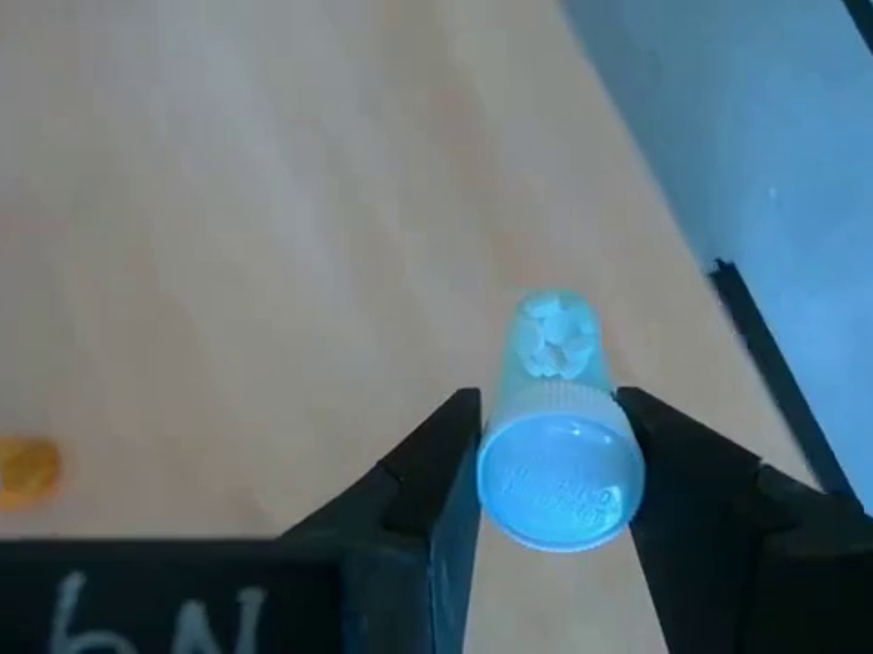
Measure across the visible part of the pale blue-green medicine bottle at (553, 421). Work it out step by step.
Physical span ~ 2.1 cm
Opposite edges: (488, 421), (628, 421)
Apparent span = 628 - 488 = 140 px
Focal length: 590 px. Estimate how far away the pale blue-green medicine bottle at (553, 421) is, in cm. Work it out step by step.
Distance = focal length * physical span / apparent span = 590 * 2.1 / 140 = 8.8 cm
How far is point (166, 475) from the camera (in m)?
0.35
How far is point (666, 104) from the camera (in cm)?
130.5
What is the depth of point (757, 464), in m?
0.08
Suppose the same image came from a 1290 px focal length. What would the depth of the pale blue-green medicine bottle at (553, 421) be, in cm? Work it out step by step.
Distance = focal length * physical span / apparent span = 1290 * 2.1 / 140 = 19.4 cm
